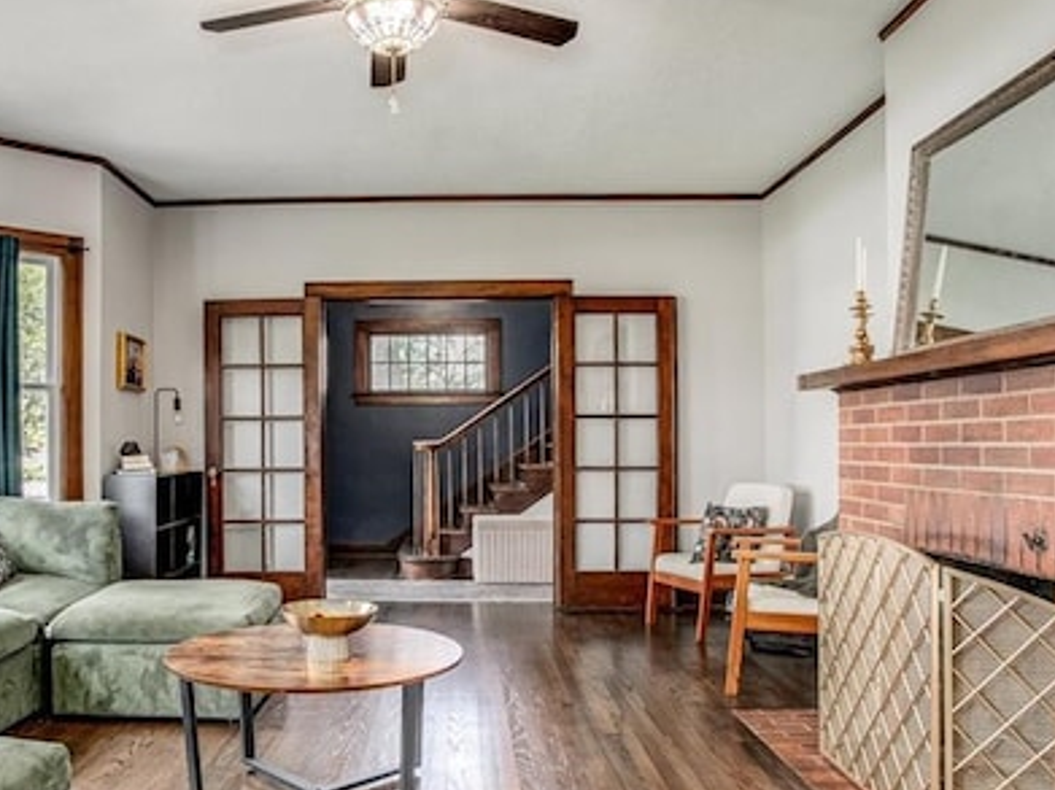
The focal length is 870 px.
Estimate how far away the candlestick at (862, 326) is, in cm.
308.5
